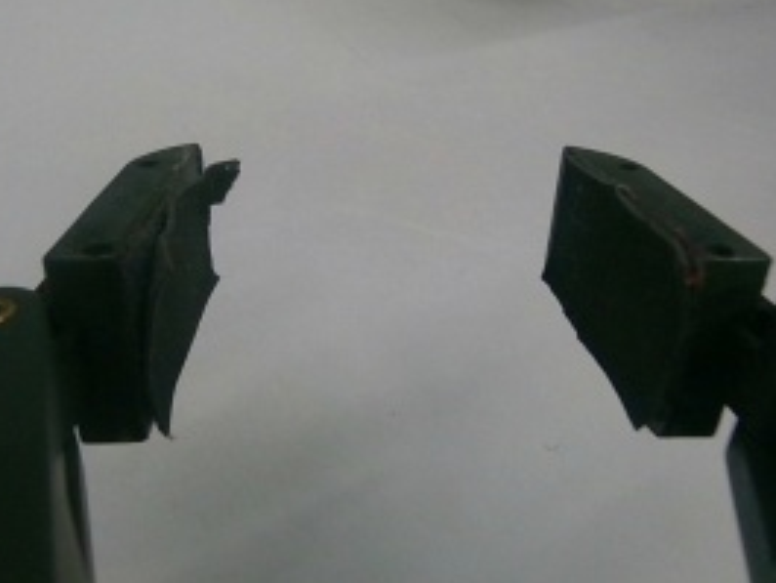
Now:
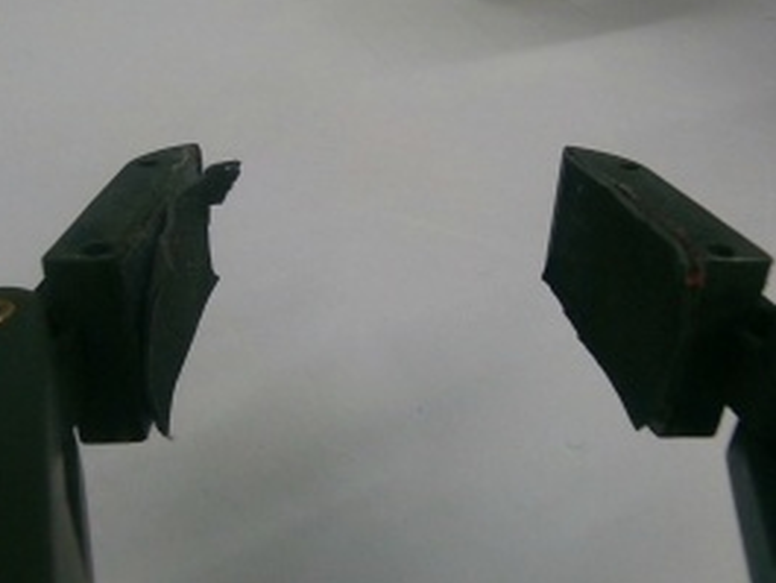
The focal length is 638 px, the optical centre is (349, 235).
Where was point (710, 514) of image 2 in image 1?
[698, 516]
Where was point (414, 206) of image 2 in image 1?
[392, 204]
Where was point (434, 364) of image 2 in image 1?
[416, 368]
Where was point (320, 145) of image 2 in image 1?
[295, 142]
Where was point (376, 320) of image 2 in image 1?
[355, 324]
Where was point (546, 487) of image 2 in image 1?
[532, 494]
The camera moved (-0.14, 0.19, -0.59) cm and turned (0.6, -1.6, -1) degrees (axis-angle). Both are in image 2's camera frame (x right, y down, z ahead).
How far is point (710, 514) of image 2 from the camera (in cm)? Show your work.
Match in image 1: (698, 516)
Lens distortion: small
Corrected for the turn = (698, 516) rotated by (-0.6, 1.6, 1) degrees = (718, 535)
Disparity in y = 535 − 514 = 21 px
Pixels from centre = 535 − 235 = 300 px
Depth = (focal length × move down − pixels from centre × move ahead) / disparity = (638 × 0.19 − 300 × (-0.59)) / 21 = (121.22 − (-177)) / 21 = 298.22 / 21 = 14.2 cm
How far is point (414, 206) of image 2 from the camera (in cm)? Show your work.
Match in image 1: (392, 204)
Lens distortion: small
Corrected for the turn = (392, 204) rotated by (-0.6, 1.6, 1) degrees = (410, 212)
Disparity in y = 212 − 206 = 6 px, too small to triangulate
Depth by eye ≈ 20.5 cm
